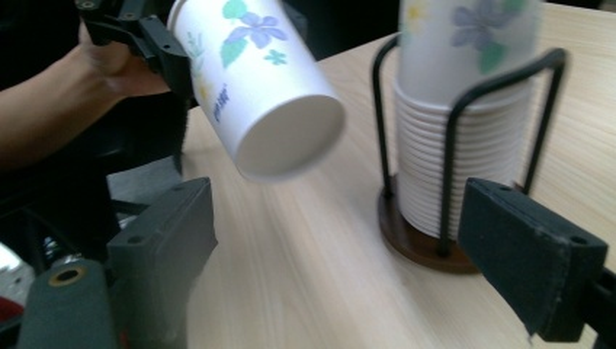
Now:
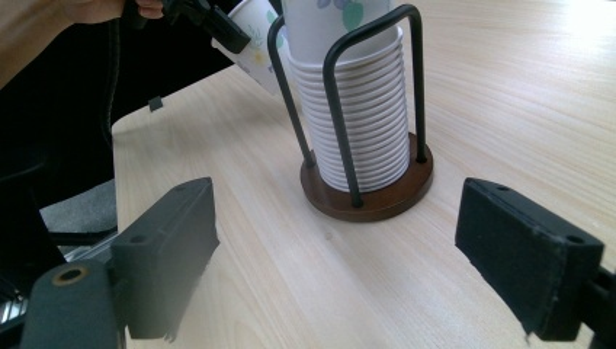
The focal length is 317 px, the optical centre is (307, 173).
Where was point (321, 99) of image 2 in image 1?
[430, 141]
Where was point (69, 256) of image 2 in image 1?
[122, 223]
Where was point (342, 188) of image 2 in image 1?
[426, 231]
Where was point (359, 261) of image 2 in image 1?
[440, 318]
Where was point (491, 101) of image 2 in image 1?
[608, 149]
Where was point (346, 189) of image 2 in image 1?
[433, 234]
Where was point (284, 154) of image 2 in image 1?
[356, 176]
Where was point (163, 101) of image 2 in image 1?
hidden
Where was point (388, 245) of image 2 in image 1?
[475, 306]
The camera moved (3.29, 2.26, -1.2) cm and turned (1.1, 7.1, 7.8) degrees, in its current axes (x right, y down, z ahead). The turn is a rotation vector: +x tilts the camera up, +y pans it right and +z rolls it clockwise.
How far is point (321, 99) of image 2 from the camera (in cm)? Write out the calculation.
Same point in image 1: (430, 141)
Lens distortion: small
With the camera's turn undone = (430, 141) rotated by (-1.1, -7.1, -7.8) degrees = (382, 135)
Disparity in x = 382 - 321 = 61 px
Pixels from centre = 382 - 307 = 75 px
Depth = (focal length · move right - pixels from centre · move ahead) / disparity = (317 · 3.29 - 75 · (-1.2)) / 61 = (1042.93 - (-90)) / 61 = 1132.93 / 61 = 18.6 cm
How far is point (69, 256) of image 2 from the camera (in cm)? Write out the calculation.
Same point in image 1: (122, 223)
Lens distortion: small
With the camera's turn undone = (122, 223) rotated by (-1.1, -7.1, -7.8) degrees = (74, 264)
Disparity in y = 264 - 256 = 8 px, too small to triangulate
Depth ≈ 117.2 cm
